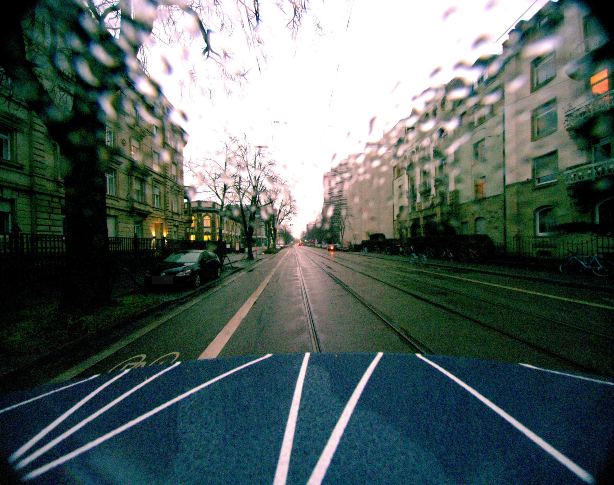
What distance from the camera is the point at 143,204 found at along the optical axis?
2044 cm

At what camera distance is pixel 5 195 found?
431 inches

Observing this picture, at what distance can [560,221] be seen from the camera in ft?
46.3

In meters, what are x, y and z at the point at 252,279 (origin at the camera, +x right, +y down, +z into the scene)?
(-2.78, 1.72, 10.67)

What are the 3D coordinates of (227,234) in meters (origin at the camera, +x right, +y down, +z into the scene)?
(-17.66, -2.21, 46.92)

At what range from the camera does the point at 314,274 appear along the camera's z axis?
11.6 metres

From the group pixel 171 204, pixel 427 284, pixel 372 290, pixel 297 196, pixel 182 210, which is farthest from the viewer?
pixel 297 196

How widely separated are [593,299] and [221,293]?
11.5 meters

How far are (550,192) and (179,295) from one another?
22.8 metres

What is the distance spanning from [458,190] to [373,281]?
65.5 feet

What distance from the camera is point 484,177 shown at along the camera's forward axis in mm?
19664

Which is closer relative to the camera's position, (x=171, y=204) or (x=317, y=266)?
(x=317, y=266)

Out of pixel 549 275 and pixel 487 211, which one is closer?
pixel 549 275

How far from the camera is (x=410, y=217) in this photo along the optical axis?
1123 inches

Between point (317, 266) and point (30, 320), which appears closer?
point (30, 320)

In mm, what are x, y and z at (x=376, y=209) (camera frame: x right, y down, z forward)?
(16247, -8301, 50982)

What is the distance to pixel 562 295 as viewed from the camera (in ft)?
21.3

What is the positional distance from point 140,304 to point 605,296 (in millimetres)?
13435

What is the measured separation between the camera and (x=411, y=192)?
31246 millimetres

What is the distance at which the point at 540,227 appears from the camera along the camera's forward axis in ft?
51.4

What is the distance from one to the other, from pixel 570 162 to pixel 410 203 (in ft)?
60.0

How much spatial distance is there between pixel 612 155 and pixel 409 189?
67.2 feet

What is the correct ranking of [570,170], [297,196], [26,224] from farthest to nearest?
[297,196]
[570,170]
[26,224]
